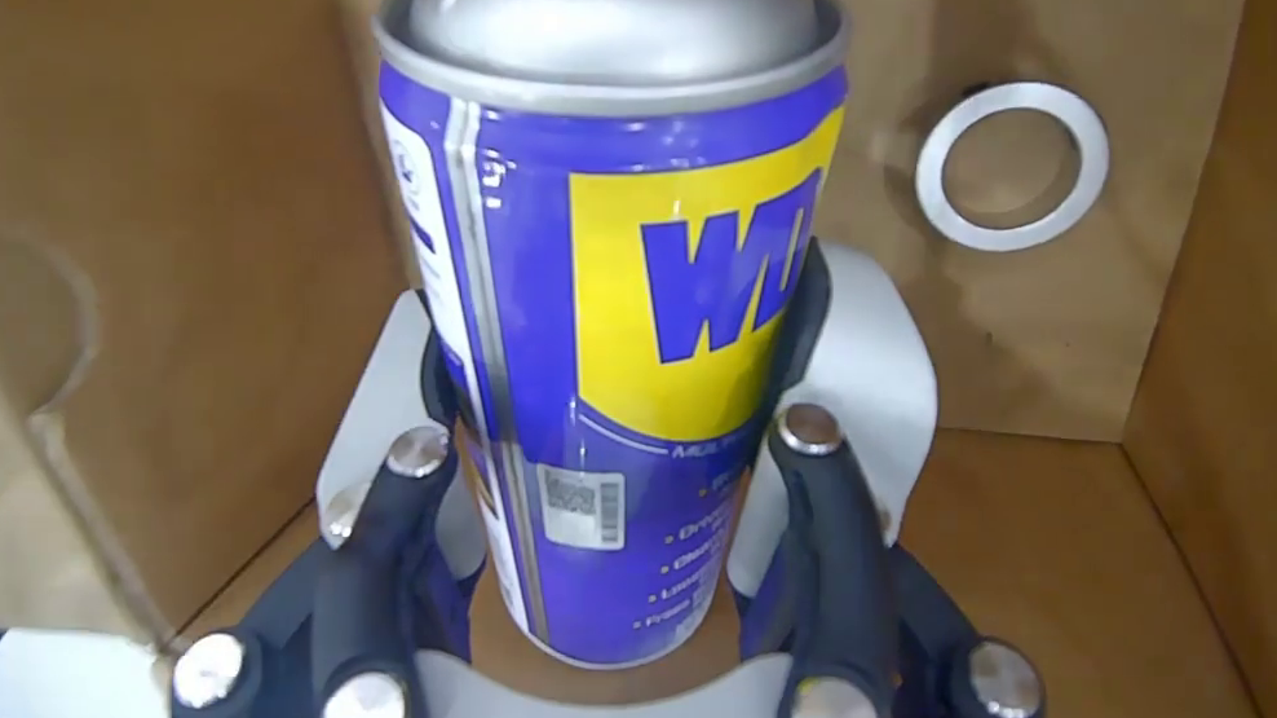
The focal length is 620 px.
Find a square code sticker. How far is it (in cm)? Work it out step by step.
Position in the image: (583, 505)
Endpoints: (542, 507), (624, 507)
Apparent size = 624 − 542 = 82 px
True size ≈ 1.4 cm
Depth = focal length × true size / apparent size = 620 × 1.4 / 82 = 10.6 cm
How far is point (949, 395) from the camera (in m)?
0.223
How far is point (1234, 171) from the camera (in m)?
0.155
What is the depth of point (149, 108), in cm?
17.6
